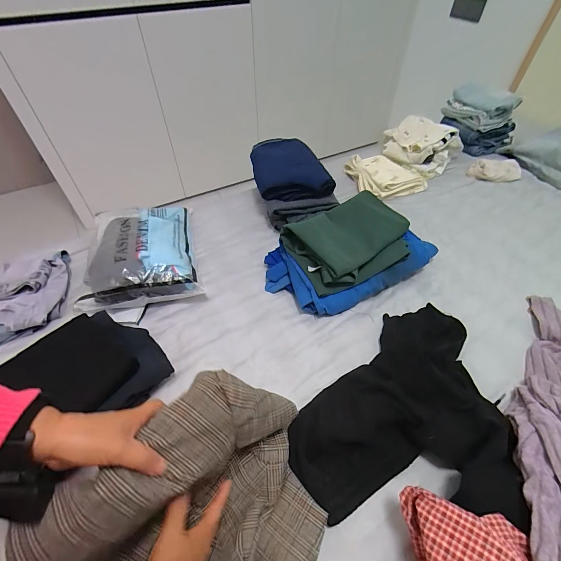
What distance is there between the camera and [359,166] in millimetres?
1082

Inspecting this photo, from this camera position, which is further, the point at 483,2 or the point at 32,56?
the point at 483,2

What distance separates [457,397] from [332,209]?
50.7cm

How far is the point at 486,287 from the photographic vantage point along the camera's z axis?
28.57 inches

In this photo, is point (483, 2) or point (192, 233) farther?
point (483, 2)

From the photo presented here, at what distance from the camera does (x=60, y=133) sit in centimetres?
138.2

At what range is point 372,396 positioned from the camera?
1.647 feet

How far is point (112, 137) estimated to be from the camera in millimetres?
1452

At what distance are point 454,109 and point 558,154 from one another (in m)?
0.380

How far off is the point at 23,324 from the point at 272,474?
0.552 metres

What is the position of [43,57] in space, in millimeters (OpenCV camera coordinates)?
(-847, -795, 1149)

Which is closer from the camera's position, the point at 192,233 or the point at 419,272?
the point at 419,272

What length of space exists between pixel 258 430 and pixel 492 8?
96.00 inches

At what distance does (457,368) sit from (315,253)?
0.342 meters

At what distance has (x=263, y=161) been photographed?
0.977 metres

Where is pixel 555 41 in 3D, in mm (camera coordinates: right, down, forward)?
(1194, -1033, 1381)

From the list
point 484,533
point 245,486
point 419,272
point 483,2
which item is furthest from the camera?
point 483,2

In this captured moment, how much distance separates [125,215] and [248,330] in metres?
0.457

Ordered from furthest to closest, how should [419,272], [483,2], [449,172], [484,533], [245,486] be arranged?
[483,2] → [449,172] → [419,272] → [245,486] → [484,533]

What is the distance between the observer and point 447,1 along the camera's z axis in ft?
5.833

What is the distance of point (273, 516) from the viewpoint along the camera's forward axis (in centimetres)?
41.7

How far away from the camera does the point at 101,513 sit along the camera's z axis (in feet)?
0.982

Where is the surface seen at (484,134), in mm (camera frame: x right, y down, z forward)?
(755, -536, 1166)
